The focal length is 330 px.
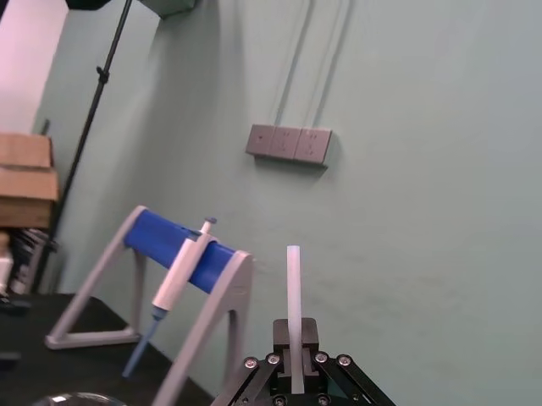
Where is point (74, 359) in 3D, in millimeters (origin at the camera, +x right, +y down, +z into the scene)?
(-336, 255, 555)

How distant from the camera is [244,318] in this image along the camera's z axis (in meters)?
0.482

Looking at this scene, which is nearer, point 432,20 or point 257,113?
point 432,20

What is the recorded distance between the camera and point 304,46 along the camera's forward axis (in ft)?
3.114

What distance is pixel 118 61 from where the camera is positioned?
166.9 cm

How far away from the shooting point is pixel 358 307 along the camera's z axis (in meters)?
0.728

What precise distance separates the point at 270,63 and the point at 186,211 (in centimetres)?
55.1

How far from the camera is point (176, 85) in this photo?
1.311 meters

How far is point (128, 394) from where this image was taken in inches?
20.11

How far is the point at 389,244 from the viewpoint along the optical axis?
2.346 ft

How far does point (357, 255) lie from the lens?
75.2cm

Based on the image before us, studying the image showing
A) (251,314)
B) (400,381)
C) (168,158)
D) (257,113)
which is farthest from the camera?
(168,158)

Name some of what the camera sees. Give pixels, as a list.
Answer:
- stirring rod (292, 283)

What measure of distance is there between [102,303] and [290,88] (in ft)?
2.474

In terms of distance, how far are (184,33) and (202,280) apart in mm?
1221

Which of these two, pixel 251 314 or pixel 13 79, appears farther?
pixel 13 79

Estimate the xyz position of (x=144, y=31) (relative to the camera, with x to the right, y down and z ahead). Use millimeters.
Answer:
(-612, -834, 1558)

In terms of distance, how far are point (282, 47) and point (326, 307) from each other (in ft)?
2.479
